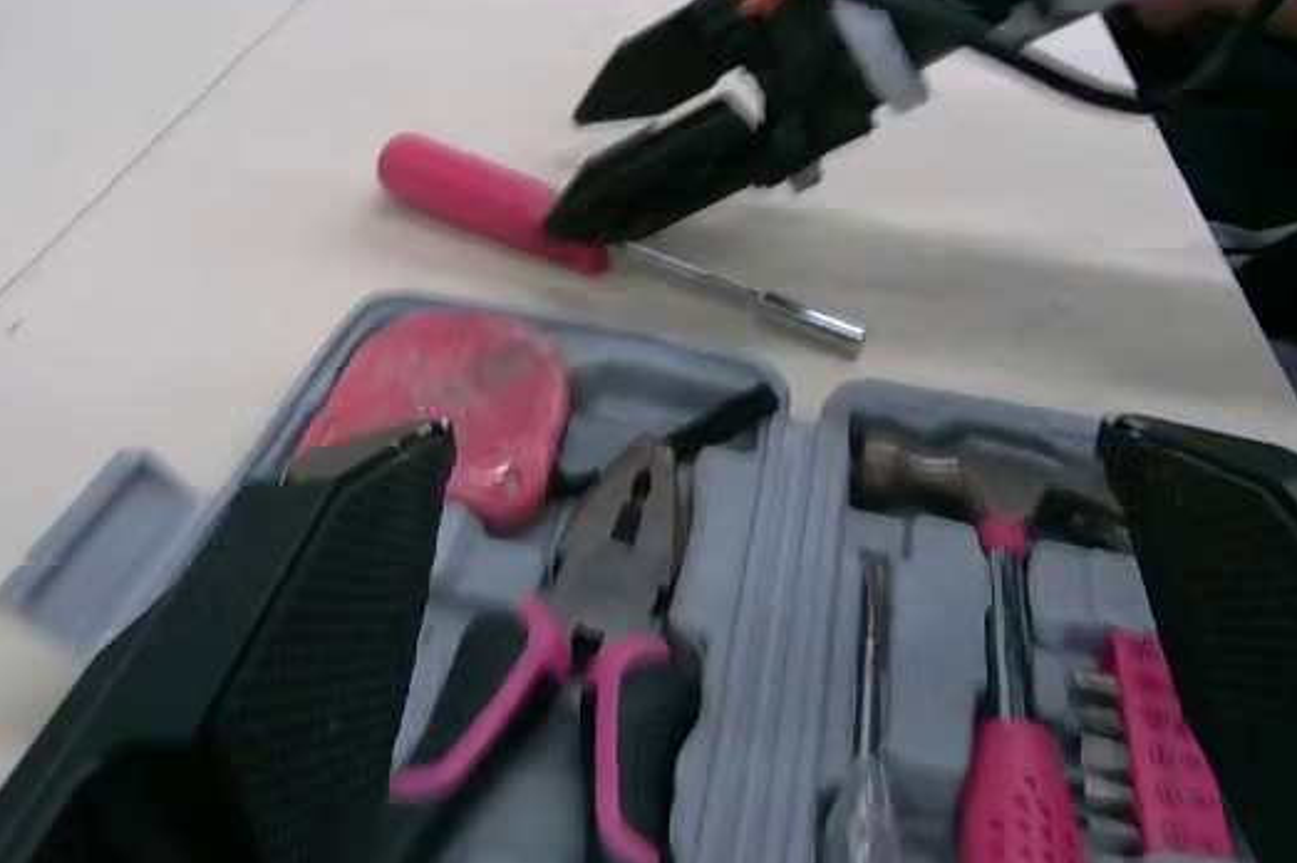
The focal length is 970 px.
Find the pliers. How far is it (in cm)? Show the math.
Pixel: (598, 626)
Opposite edges: (447, 676), (697, 714)
Span in the image = sqrt((697 - 447)^2 + (714 - 676)^2) = 253 px
Actual span ≈ 4.9 cm
Distance = focal length * actual span / span in the image = 970 * 4.9 / 253 = 18.8 cm
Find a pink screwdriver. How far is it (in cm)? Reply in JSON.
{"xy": [435, 179], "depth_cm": 32.3}
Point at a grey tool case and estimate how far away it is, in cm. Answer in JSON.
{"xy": [770, 588], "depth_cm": 20.8}
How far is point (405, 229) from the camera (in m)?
0.32
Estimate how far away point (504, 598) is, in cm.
20.4
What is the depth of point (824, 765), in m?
0.18
